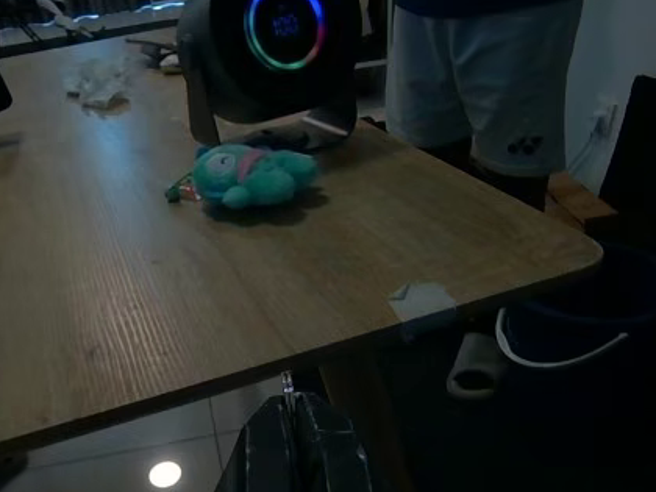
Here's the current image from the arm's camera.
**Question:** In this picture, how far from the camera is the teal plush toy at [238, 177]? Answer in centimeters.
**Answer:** 44.9 centimeters

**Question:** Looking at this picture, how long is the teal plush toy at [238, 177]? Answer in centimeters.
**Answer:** 8.8 centimeters

